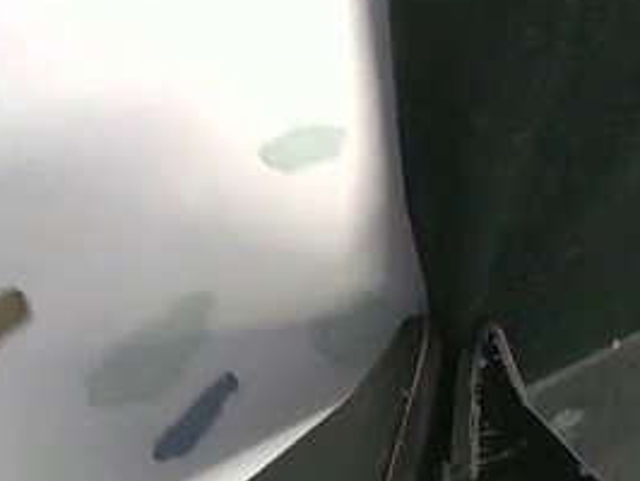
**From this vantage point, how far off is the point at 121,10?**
10.5 cm.

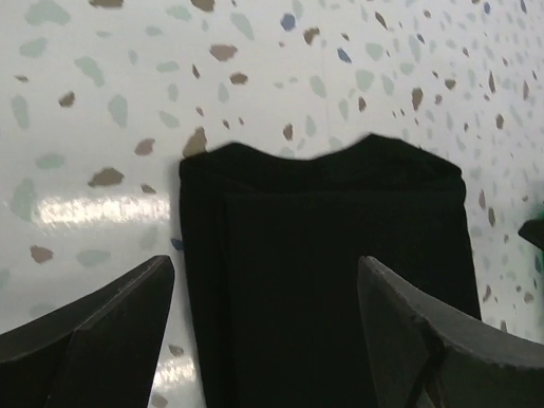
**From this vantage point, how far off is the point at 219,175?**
26.7 cm.

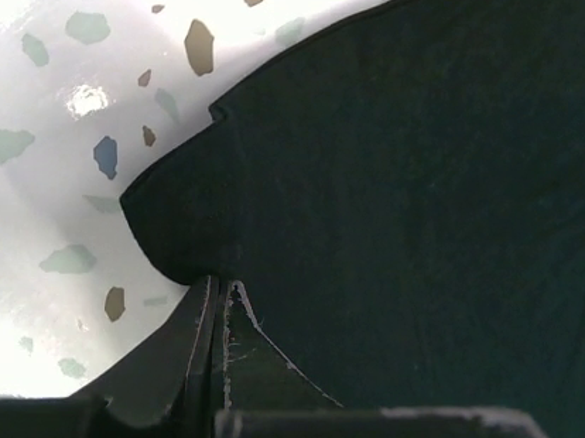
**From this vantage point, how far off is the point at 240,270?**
22.4 cm.

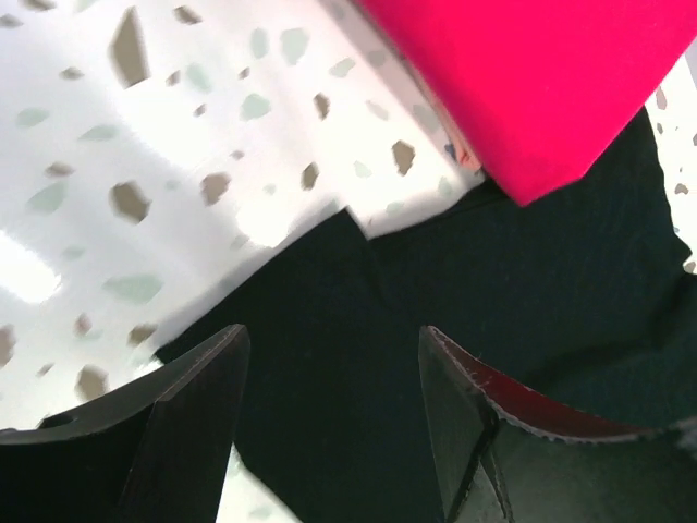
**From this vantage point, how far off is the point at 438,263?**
26.6 cm.

